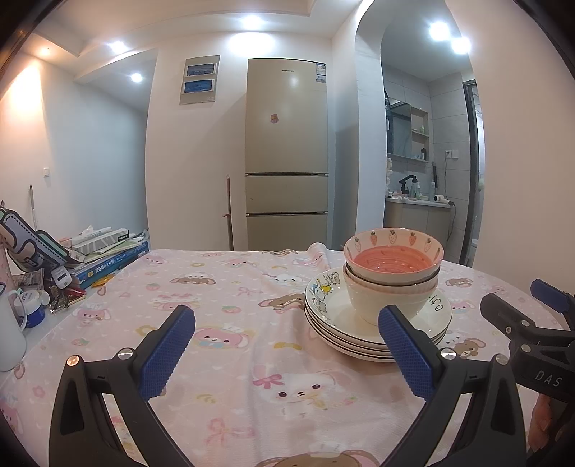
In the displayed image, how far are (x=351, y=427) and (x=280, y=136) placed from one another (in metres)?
1.36

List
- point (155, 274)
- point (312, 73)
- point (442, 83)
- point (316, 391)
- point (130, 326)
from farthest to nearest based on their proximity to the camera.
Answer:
point (442, 83) > point (312, 73) > point (155, 274) > point (130, 326) > point (316, 391)

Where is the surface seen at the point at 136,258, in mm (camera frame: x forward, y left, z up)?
(500, 414, -44)

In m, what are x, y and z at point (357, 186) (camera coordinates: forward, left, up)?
(1.493, -0.500, 0.397)

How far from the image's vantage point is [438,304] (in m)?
0.26

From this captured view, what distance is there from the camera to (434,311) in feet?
0.84

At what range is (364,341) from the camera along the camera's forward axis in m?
0.19

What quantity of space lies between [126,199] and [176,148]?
1998mm

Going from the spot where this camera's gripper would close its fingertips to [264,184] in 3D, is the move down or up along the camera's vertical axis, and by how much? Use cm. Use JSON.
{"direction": "up", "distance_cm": 37.9}

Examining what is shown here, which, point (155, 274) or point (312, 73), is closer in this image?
point (155, 274)

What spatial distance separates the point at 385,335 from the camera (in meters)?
0.10

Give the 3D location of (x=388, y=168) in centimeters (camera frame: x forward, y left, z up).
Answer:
(151.6, -78.3, 57.1)

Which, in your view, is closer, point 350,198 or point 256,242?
point 256,242

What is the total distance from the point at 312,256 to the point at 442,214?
1.77 m

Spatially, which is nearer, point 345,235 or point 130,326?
point 130,326

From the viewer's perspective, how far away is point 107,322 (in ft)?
0.75

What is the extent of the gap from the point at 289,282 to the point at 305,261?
4.90 inches

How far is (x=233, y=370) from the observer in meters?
0.20

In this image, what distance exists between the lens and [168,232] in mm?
1728

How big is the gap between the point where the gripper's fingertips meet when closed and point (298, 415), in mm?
112

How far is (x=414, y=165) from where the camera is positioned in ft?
6.35

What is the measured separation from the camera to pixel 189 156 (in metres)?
1.60

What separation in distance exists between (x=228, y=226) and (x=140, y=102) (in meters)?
2.99

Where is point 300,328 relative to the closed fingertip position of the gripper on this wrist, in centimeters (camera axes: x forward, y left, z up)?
(14.0, -1.7, -7.7)

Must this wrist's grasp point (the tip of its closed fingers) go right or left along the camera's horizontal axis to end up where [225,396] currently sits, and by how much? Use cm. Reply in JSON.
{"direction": "left", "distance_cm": 5.8}

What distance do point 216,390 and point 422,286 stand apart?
230mm

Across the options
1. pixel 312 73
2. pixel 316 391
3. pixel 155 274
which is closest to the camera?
pixel 316 391
